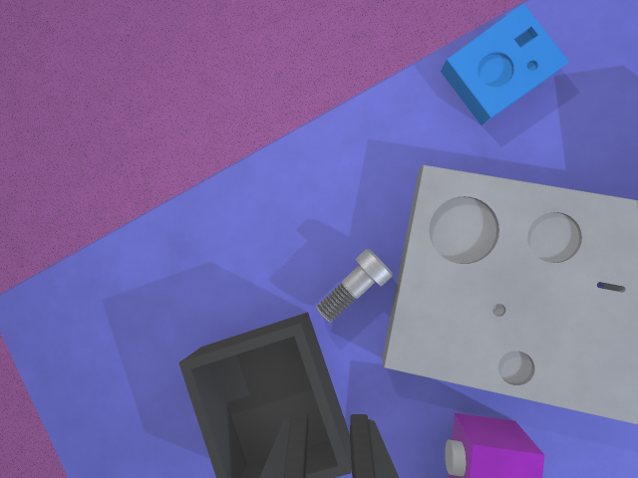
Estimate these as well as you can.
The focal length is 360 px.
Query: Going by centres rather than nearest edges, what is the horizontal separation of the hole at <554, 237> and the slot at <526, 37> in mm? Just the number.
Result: 157
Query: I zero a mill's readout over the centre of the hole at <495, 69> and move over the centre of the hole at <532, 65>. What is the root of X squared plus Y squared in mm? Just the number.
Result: 27
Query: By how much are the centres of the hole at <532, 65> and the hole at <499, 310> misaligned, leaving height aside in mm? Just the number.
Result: 192
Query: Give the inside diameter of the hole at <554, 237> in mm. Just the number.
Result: 39
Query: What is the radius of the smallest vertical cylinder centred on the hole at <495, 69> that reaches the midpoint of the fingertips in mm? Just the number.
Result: 219
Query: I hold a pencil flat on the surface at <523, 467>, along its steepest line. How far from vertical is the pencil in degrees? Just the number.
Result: 90
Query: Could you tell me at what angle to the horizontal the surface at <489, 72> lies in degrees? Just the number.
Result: 0
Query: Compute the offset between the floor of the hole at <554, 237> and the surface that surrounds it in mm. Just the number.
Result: 4
